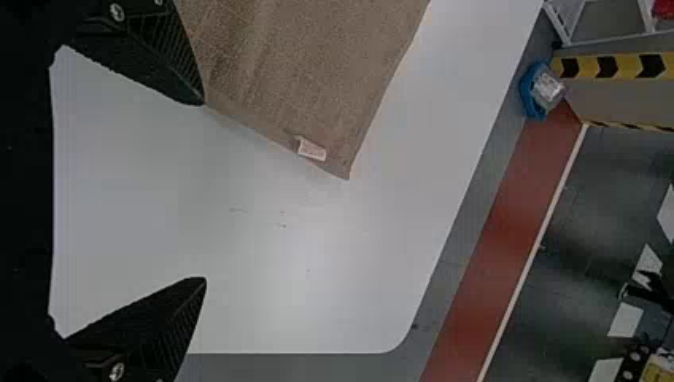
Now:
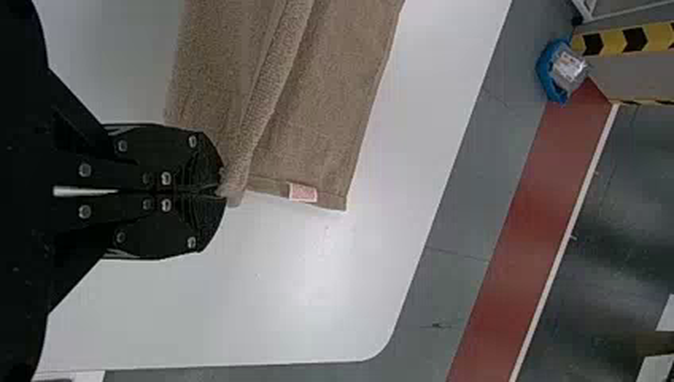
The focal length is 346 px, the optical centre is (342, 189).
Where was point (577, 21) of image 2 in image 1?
[557, 45]
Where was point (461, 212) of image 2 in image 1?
hidden
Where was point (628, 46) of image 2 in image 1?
[601, 73]
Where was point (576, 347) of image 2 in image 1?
[537, 351]
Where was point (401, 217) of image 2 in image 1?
[426, 225]
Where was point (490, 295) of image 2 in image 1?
[464, 299]
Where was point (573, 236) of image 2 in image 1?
[541, 245]
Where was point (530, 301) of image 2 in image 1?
[499, 306]
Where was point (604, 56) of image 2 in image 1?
[579, 80]
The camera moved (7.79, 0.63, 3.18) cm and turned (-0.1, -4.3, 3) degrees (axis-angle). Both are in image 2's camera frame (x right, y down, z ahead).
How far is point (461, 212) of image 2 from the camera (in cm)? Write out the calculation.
Match in image 1: hidden, so can't triangulate
Estimated depth: about 178.3 cm
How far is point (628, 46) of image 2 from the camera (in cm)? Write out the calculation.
Match in image 1: (601, 73)
Lens distortion: small
Without the rotation = (601, 73) rotated by (0.1, 4.3, -3) degrees = (637, 50)
Parallax in x = 637 - 628 = 9 px, too small to triangulate
Estimated depth: about 178.9 cm
